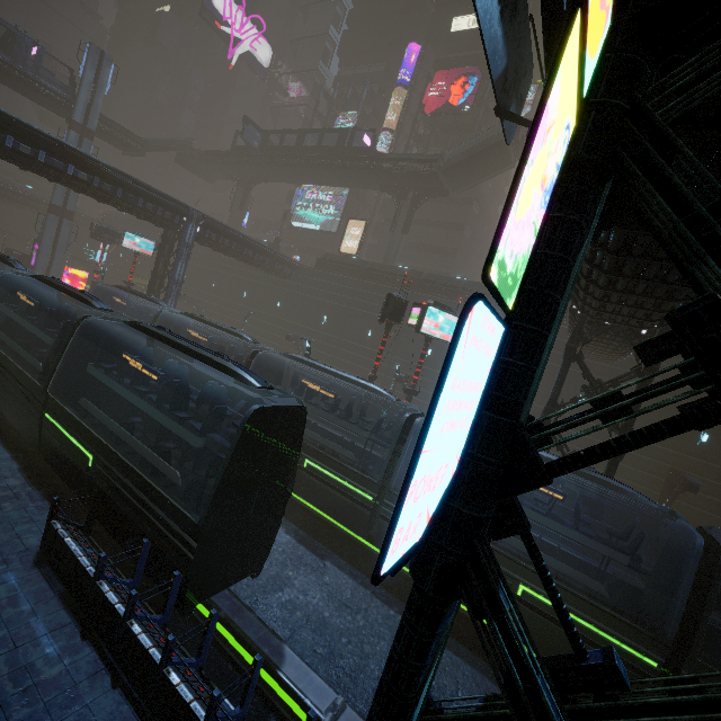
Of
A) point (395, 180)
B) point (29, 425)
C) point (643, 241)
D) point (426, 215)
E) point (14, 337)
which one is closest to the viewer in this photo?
point (643, 241)

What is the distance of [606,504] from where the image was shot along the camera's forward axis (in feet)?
78.8

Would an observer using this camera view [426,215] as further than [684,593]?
Yes

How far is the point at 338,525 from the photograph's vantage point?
14945 millimetres

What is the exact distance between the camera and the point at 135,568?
780cm

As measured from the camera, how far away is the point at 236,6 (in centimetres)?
5878

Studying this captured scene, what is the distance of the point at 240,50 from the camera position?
61.4 metres

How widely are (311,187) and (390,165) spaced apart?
21171mm

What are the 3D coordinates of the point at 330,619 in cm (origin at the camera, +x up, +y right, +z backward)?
(-742, -86, -1034)

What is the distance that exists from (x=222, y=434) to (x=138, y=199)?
887 inches

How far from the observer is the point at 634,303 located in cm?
1058

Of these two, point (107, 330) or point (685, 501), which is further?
point (685, 501)

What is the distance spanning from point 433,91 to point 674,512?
156ft

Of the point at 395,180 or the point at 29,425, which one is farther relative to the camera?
the point at 395,180

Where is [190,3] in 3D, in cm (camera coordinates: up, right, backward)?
(7894, -3754, -7981)

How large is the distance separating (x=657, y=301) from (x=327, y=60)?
74532mm

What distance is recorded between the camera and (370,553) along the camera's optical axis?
45.7 ft

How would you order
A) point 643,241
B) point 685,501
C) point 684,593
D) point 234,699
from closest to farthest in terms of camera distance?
point 643,241 → point 234,699 → point 684,593 → point 685,501

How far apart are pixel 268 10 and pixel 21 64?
175 feet

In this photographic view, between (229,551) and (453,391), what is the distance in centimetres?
865

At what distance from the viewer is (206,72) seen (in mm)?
76875

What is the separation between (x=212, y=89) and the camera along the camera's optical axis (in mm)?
75062

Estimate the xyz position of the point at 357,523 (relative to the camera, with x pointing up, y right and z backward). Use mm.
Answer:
(-5980, -103, -13242)
